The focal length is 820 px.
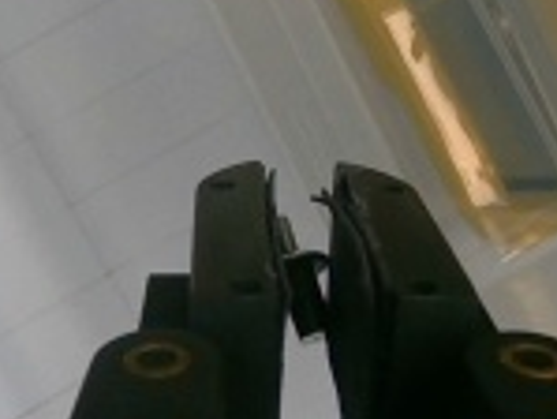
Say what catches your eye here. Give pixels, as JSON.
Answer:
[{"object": "small dark screw", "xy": [304, 289]}]

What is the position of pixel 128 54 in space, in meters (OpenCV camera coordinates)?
(-0.058, -0.060, 0.310)

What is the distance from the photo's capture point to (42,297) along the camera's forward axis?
11.93 inches

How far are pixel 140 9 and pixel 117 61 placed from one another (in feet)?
0.072

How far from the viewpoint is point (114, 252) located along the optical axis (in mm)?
309

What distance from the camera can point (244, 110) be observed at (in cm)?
31.9

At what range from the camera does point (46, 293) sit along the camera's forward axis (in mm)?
303

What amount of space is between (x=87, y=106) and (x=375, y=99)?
11.4 centimetres

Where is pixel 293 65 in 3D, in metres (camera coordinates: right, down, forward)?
(0.005, -0.057, 0.323)

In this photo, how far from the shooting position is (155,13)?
312 millimetres

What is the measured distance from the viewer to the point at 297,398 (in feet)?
1.058

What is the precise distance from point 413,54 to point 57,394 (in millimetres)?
185

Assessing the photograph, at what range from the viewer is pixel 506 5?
224 millimetres

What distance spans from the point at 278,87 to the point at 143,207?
0.071 meters

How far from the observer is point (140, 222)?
311 millimetres
